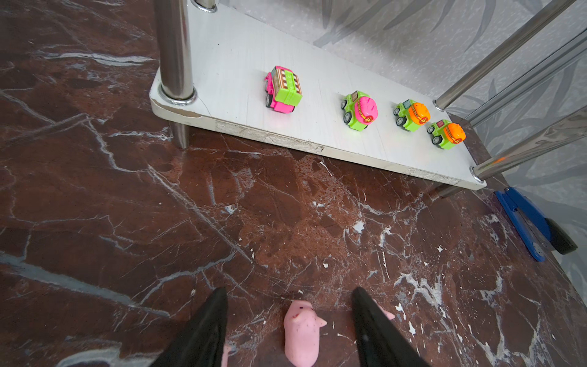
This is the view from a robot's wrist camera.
### With fingertips that can travel 30 cm in a straight line, would the gripper fail to reach the pink toy car?
No

### With fingertips that can travel 4.4 cm in a straight line, would the gripper manage to reach the pig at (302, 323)?
No

